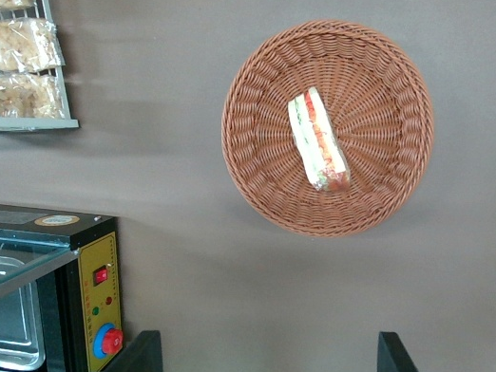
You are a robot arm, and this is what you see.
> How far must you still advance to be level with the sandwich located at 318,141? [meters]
0.328 meters.
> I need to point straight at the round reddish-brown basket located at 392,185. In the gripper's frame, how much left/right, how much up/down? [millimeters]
The gripper should go 150 millimeters right and 39 millimeters up.
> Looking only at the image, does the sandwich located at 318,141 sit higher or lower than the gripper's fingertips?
In the image, the sandwich located at 318,141 appears higher than the gripper's fingertips.
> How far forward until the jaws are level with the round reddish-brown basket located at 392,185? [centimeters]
38.5 centimeters ahead.
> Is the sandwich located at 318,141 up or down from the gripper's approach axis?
To aim directly at the sandwich located at 318,141, the end effector must shift, in its own frame, up.
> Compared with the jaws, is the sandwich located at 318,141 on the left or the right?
I'm going with right.
